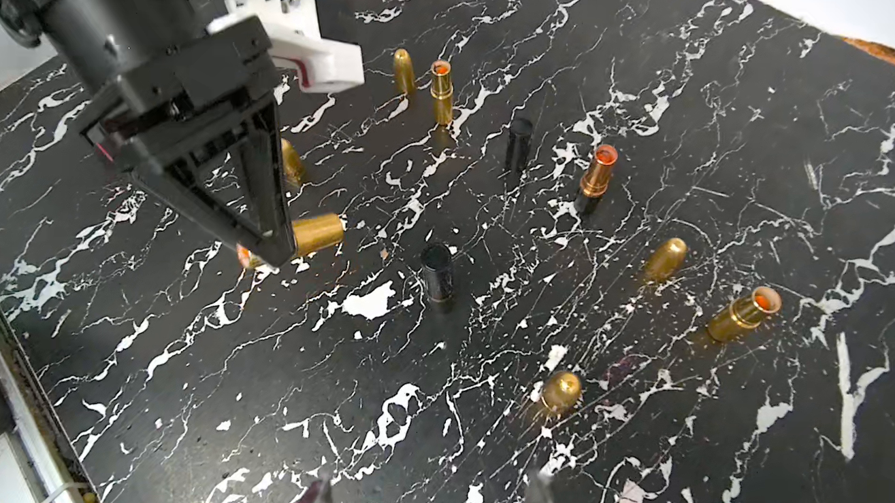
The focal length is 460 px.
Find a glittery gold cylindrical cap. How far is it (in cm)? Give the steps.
Location: (664, 262)
Opposite edges: (647, 281), (683, 240)
Span in the image = √((683 - 647)² + (281 - 240)²) = 55 px
Real span ≈ 4.2 cm
Depth = focal length × real span / span in the image = 460 × 4.2 / 55 = 35.1 cm
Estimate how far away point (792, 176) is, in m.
0.381
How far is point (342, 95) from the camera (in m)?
0.455
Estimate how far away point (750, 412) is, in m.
0.308
